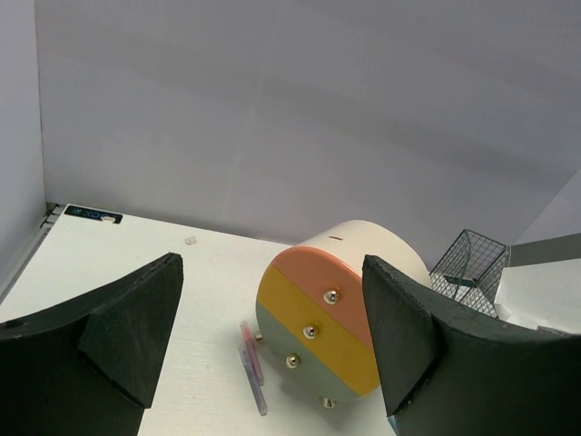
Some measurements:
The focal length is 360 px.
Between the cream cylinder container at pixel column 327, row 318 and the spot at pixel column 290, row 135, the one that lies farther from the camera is the spot at pixel column 290, row 135.
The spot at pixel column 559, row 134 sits 32.6 inches from the camera.
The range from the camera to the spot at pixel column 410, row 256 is 22.1 inches.
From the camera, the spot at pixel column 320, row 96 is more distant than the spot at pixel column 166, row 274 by 22.9 inches.
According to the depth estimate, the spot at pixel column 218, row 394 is 21.2 inches from the camera.
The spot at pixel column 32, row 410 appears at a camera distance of 2.6 inches.
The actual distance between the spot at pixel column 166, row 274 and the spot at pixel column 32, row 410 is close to 2.6 inches.
